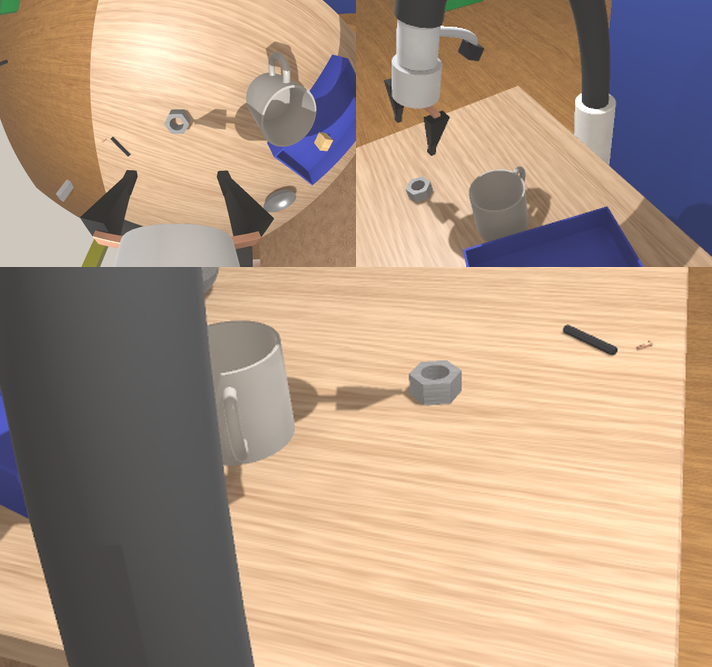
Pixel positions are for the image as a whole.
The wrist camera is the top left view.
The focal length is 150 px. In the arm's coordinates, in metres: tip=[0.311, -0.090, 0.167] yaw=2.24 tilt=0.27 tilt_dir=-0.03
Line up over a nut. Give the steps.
Nut: pixel (175, 126)
Where the gripper would land: (191, 114)
Offset right in the image ≈ -0.026 m
Offset up in the image ≈ -0.024 m
Image right, in the arm's axes = (cos(yaw), sin(yaw)) = (cos(2.24), sin(2.24)) = (-0.620, 0.784)
Image up, in the arm's axes = (-sin(yaw), cos(yaw)) = (-0.784, -0.620)
Move = offset right × image right + offset up × image up = -0.026 × (-0.620, 0.784) + (-0.024) × (-0.784, -0.620) = (0.035, -0.006) m
Goal = tip + move = (0.311, -0.090) + (0.035, -0.006) = (0.346, -0.096) m
Length of the move = √(0.035² + (-0.006)²) = 0.036 m
Lined up before the move (within 0.02 m)? 0.036 ≥ 0.02, so no
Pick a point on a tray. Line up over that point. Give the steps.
Tray: pixel (325, 123)
Where the gripper would land: (191, 114)
Offset right in the image ≈ 0.297 m
Offset up in the image ≈ 0.020 m (measured in the arm's xy plane; from this camera angle, the point appears below the landing spot)
Image right, in the arm's axes = (cos(yaw), sin(yaw)) = (cos(2.24), sin(2.24)) = (-0.620, 0.784)
Image up, in the arm's axes = (-sin(yaw), cos(yaw)) = (-0.784, -0.620)
Move = offset right × image right + offset up × image up = 0.297 × (-0.620, 0.784) + 0.020 × (-0.784, -0.620) = (-0.200, 0.220) m
Goal = tip + move = (0.311, -0.090) + (-0.200, 0.220) = (0.111, 0.130) m
Length of the move = √((-0.200)² + 0.220²) = 0.297 m
Lined up before the move (within 0.02 m)? 0.297 ≥ 0.02, so no
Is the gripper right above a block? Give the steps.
Block: pixel (323, 141)
Where the gripper would land: (191, 114)
Offset right in the image ≈ 0.286 m
Offset up in the image ≈ -0.011 m
Image right, in the arm's axes = (cos(yaw), sin(yaw)) = (cos(2.24), sin(2.24)) = (-0.620, 0.784)
Image up, in the arm's axes = (-sin(yaw), cos(yaw)) = (-0.784, -0.620)
Move = offset right × image right + offset up × image up = 0.286 × (-0.620, 0.784) + (-0.011) × (-0.784, -0.620) = (-0.169, 0.231) m
Goal = tip + move = (0.311, -0.090) + (-0.169, 0.231) = (0.142, 0.141) m
Length of the move = √((-0.169)² + 0.231²) = 0.286 m
Lined up (within 0.02 m)? 0.286 ≥ 0.02, so no
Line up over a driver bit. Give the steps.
Driver bit: pixel (120, 146)
Where the gripper would land: (191, 114)
Offset right in the image ≈ -0.159 m
Offset up in the image ≈ -0.091 m
Image right, in the arm's axes = (cos(yaw), sin(yaw)) = (cos(2.24), sin(2.24)) = (-0.620, 0.784)
Image up, in the arm's axes = (-sin(yaw), cos(yaw)) = (-0.784, -0.620)
Move = offset right × image right + offset up × image up = -0.159 × (-0.620, 0.784) + (-0.091) × (-0.784, -0.620) = (0.170, -0.068) m
Goal = tip + move = (0.311, -0.090) + (0.170, -0.068) = (0.481, -0.158) m
Length of the move = √(0.170² + (-0.068)²) = 0.183 m
Lined up before the move (within 0.02 m)? 0.183 ≥ 0.02, so no
